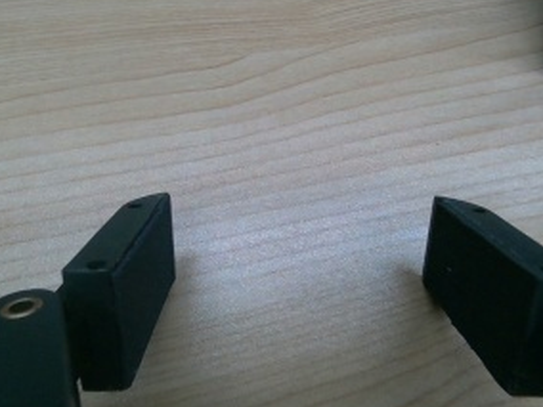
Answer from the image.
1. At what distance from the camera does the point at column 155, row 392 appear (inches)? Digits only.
3.7
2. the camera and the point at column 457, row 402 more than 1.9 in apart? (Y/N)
Y
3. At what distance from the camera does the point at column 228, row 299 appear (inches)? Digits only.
4.2
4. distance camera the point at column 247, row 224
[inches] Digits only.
4.6
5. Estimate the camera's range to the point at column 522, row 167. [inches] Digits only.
5.1
